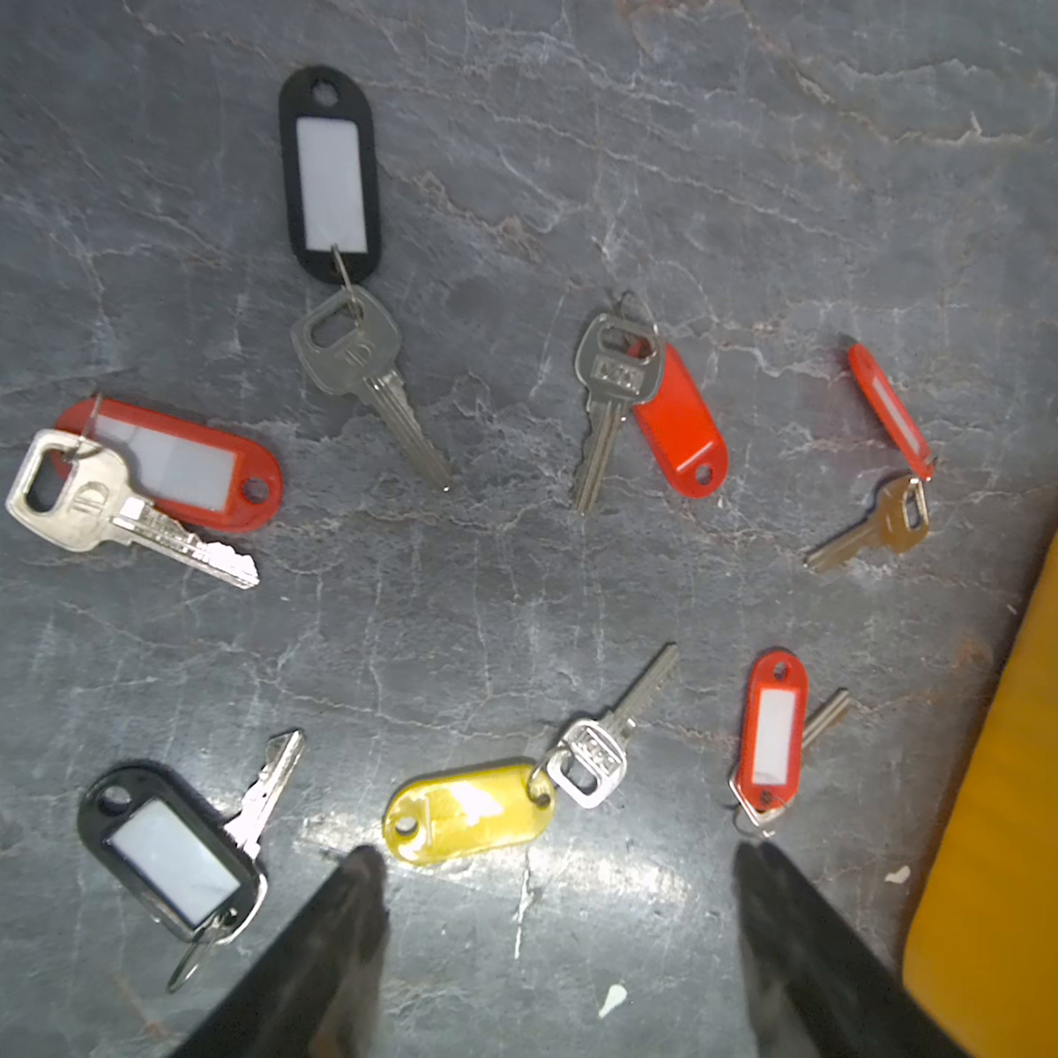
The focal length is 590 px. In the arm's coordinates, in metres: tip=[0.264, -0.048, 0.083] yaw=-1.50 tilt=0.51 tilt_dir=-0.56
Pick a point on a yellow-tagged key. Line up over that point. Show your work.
Yellow-tagged key: pixel (463, 813)
Where the gripper would land: (474, 703)
Offset right in the image ≈ -0.004 m
Offset up in the image ≈ -0.029 m
Image right, in the arm's axes = (cos(yaw), sin(yaw)) = (cos(-1.50), sin(-1.50)) = (0.071, -0.997)
Image up, in the arm's axes = (-sin(yaw), cos(yaw)) = (0.997, 0.071)
Move = offset right × image right + offset up × image up = -0.004 × (0.071, -0.997) + (-0.029) × (0.997, 0.071) = (-0.029, 0.002) m
New position = tip + move = (0.264, -0.048) + (-0.029, 0.002) = (0.235, -0.046) m
Distance to move = √((-0.029)² + 0.002²) = 0.029 m
Lined up to begin with (within 0.02 m)? 0.029 ≥ 0.02, so no
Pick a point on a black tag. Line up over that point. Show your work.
Black tag: pixel (322, 97)
Where the gripper would land: (474, 703)
Offset right in the image ≈ -0.038 m
Offset up in the image ≈ 0.149 m
Image right, in the arm's axes = (cos(yaw), sin(yaw)) = (cos(-1.50), sin(-1.50)) = (0.071, -0.997)
Image up, in the arm's axes = (-sin(yaw), cos(yaw)) = (0.997, 0.071)
Move = offset right × image right + offset up × image up = -0.038 × (0.071, -0.997) + 0.149 × (0.997, 0.071) = (0.146, 0.048) m
New position = tip + move = (0.264, -0.048) + (0.146, 0.048) = (0.410, 0.000) m
Distance to move = √(0.146² + 0.048²) = 0.154 m
Lined up to begin with (within 0.02 m)? 0.154 ≥ 0.02, so no
